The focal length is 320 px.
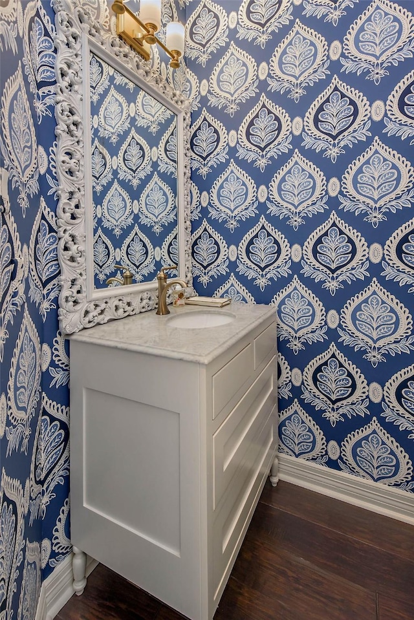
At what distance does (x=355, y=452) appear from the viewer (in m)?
1.50

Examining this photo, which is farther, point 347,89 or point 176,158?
point 176,158

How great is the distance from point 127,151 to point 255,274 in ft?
2.69

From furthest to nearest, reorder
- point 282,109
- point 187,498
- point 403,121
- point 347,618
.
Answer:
point 282,109, point 403,121, point 347,618, point 187,498

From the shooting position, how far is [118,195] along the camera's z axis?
4.17 feet

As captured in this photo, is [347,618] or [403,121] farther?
[403,121]

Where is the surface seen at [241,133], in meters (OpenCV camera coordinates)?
(0.18, -0.90, 1.63)

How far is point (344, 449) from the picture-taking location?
1.53 m

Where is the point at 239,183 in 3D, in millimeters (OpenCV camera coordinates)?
(165, -650, 1653)

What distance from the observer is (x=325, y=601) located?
106cm

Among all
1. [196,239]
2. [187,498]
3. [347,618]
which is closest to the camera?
[187,498]

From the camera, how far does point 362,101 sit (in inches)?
53.1

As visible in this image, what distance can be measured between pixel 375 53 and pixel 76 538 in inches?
85.1

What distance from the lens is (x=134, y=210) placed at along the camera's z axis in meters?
1.38

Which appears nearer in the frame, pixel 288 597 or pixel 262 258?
pixel 288 597

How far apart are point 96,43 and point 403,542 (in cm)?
220

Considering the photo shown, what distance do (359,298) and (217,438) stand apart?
0.94 metres

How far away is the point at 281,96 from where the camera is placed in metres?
1.52

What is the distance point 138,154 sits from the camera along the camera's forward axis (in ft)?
4.58

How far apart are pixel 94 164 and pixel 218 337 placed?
0.75 meters

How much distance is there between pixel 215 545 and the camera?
892 mm

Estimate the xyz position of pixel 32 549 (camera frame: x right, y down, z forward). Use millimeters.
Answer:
(-485, 664, 891)

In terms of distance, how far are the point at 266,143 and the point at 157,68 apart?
0.60 m
